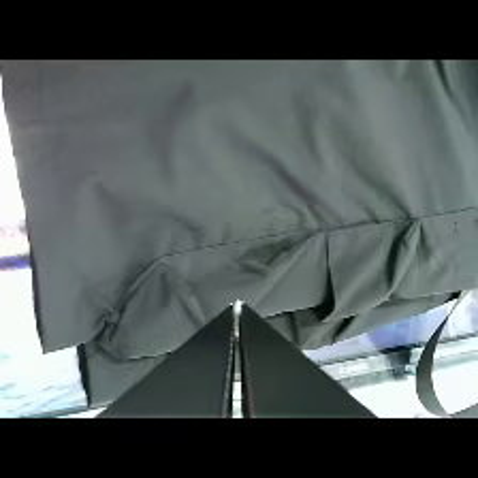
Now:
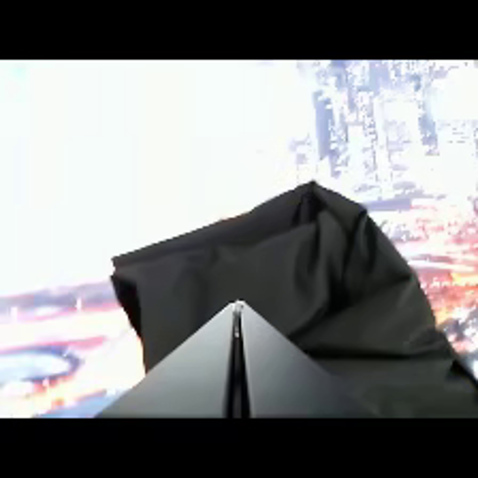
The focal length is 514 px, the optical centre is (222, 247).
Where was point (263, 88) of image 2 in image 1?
out of view
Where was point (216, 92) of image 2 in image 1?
out of view
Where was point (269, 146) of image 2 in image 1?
out of view
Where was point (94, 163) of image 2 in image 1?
out of view
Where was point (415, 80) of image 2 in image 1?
out of view
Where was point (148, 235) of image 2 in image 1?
out of view
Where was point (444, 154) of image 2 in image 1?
out of view
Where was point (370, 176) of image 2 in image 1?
out of view
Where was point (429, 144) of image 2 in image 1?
out of view
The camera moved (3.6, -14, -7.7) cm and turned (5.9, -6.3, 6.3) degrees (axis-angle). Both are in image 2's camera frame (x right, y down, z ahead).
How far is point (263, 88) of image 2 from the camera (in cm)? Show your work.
Same point in image 1: out of view, so can't triangulate
Depth by eye: about 42.6 cm
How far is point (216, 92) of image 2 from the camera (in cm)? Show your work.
Same point in image 1: out of view, so can't triangulate
Depth by eye: about 41.3 cm
